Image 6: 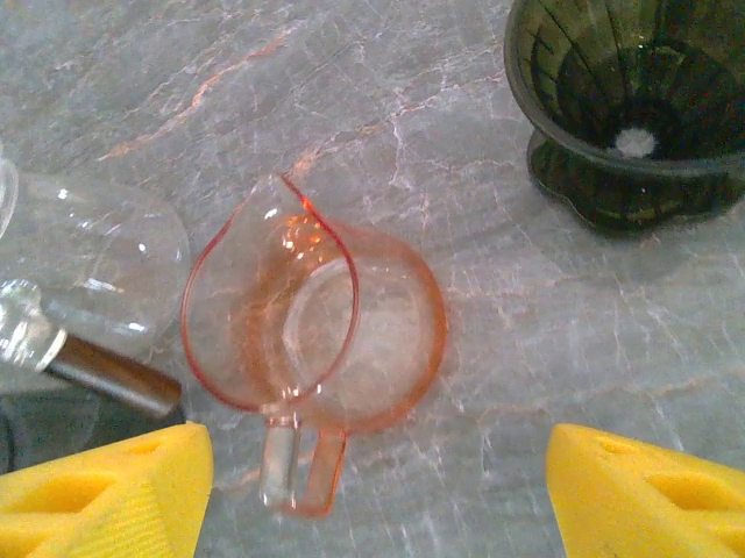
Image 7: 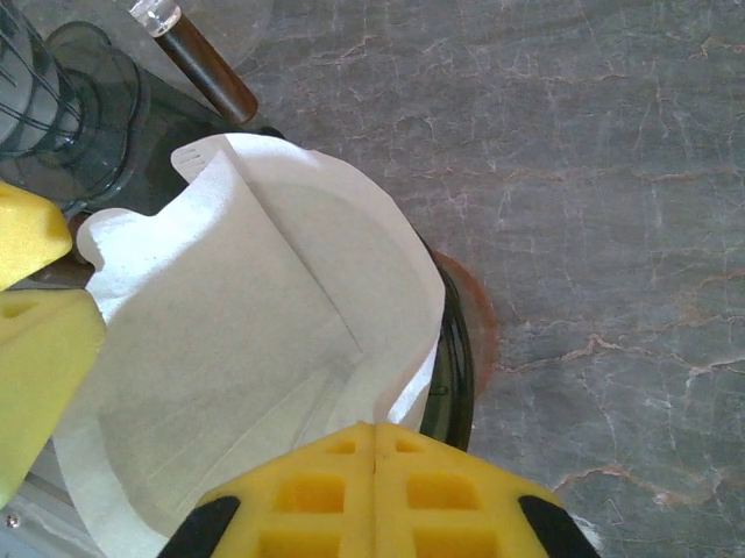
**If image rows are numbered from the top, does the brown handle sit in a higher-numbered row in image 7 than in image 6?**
no

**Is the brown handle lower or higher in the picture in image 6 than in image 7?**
lower

